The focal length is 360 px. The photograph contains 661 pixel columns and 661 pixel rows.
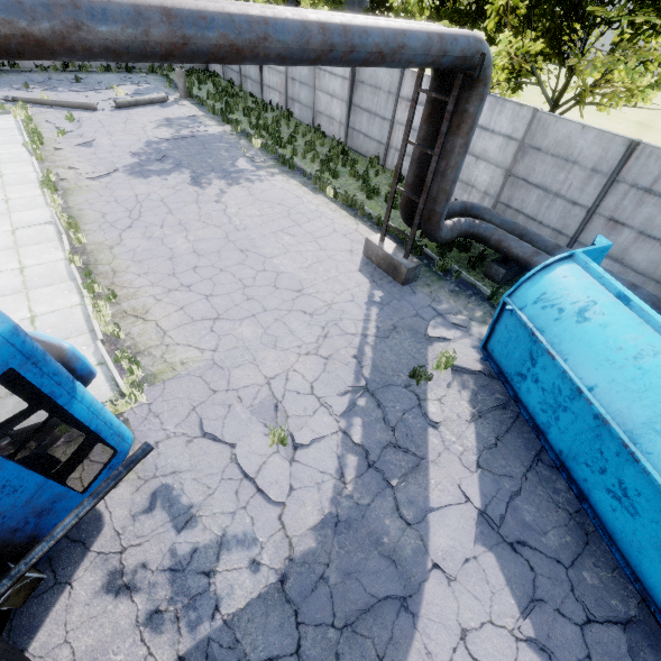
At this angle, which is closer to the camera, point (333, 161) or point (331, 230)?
point (331, 230)

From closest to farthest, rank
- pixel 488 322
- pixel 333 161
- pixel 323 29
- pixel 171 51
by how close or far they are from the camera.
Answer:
pixel 171 51, pixel 323 29, pixel 488 322, pixel 333 161

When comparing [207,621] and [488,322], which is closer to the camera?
[207,621]

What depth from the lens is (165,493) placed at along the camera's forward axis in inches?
210

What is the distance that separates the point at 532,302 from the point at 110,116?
811 inches

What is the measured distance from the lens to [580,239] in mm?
10951

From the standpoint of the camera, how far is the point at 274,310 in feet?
28.0

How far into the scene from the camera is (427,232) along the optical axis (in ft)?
31.6

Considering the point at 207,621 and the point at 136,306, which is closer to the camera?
the point at 207,621

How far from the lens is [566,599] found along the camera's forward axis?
4.93m

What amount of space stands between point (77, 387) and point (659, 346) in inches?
288

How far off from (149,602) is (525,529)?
533 centimetres

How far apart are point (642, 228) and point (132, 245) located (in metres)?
13.8

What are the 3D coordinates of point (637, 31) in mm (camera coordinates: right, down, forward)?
(8650, -8402, 10097)

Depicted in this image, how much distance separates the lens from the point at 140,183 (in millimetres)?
12550

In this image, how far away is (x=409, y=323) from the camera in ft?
28.6

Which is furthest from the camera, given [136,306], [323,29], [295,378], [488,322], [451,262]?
[451,262]

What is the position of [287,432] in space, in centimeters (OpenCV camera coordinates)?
(-74, 178, 627)

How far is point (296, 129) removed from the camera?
1838 centimetres

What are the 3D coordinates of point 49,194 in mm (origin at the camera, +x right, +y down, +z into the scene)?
(-8752, -4242, 11181)

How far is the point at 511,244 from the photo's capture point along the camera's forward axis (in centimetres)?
974

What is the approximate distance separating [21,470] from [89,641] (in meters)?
2.22

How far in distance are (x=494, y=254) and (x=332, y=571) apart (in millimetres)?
10407
